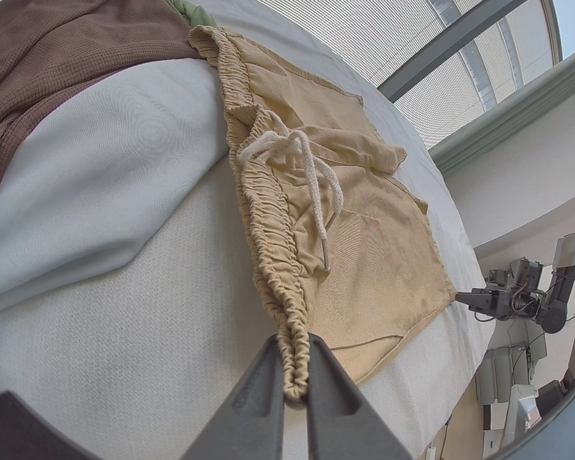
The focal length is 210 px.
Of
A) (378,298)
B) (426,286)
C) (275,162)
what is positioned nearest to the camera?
(275,162)

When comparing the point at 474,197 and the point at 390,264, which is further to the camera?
the point at 474,197

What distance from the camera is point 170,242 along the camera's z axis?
121 mm

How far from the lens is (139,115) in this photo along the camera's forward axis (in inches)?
3.95

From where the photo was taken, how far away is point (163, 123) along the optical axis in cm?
11.5

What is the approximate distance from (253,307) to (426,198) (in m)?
0.599

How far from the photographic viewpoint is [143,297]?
3.89 inches

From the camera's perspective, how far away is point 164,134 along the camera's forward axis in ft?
0.384

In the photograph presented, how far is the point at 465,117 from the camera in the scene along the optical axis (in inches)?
49.48

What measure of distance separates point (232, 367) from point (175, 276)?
0.065m

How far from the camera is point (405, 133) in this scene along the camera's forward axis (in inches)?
33.60

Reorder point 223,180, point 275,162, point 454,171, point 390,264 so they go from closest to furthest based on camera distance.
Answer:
point 275,162, point 223,180, point 390,264, point 454,171

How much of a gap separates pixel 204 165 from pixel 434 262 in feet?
1.361

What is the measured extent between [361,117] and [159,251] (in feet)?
1.443

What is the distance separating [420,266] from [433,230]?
217mm

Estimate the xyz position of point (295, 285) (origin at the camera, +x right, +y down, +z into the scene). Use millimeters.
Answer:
(4, 28, 103)

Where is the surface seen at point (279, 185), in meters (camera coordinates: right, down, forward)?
(-0.005, -0.029, 0.133)

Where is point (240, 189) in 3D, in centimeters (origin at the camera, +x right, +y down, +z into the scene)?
(-2.9, -2.5, 12.4)

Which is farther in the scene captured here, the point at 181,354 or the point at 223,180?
the point at 223,180

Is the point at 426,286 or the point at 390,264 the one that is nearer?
the point at 390,264

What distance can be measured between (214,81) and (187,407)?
0.792 ft

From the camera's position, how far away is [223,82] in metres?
0.148

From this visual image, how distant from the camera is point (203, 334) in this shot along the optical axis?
109 mm
